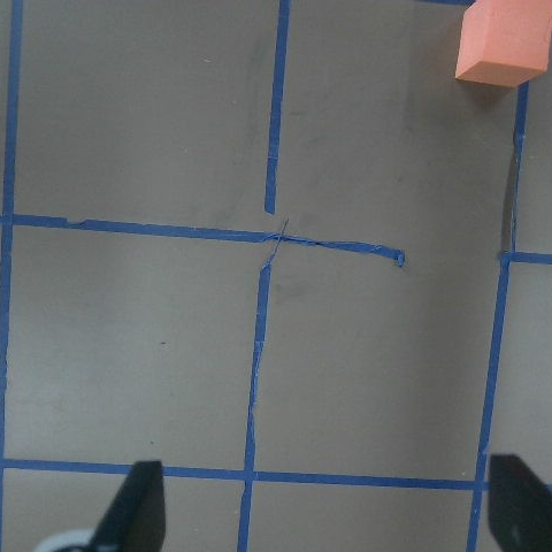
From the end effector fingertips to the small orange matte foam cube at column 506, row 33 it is forty-three centimetres.
